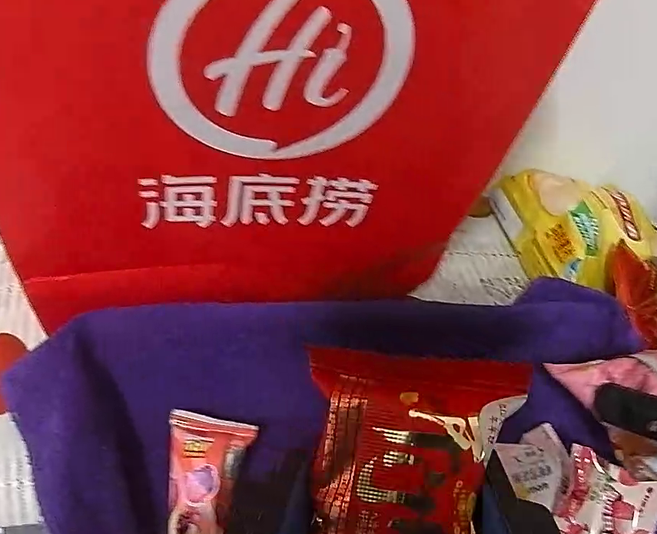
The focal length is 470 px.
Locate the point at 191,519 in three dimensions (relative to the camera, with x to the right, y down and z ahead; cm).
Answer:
(-5.6, 9.5, 16.0)

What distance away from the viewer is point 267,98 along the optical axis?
15.1 centimetres

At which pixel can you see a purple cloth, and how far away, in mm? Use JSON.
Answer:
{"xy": [131, 393], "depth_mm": 198}

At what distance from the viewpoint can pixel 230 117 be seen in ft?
0.506

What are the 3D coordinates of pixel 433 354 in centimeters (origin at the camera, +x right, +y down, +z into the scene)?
(5.6, 4.7, 24.7)

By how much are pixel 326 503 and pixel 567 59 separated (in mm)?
351

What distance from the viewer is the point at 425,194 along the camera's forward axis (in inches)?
8.16

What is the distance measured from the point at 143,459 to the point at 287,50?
0.171 m

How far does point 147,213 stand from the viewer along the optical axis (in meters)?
0.180

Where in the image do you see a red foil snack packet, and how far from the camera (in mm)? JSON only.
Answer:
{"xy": [399, 485], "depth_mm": 96}

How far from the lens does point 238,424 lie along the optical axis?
0.202m

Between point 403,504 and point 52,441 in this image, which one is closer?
point 403,504

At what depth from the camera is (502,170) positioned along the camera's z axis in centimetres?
37.7

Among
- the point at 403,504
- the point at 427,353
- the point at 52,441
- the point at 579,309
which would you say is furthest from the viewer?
the point at 579,309

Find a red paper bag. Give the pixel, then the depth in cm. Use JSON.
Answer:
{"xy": [261, 63], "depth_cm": 14.0}

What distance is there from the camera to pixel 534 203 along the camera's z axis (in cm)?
33.0

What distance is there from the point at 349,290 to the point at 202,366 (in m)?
0.088

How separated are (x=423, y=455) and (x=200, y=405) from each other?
139 mm

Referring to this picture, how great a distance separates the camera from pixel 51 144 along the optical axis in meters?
0.141

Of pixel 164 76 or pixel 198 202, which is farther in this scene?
pixel 198 202
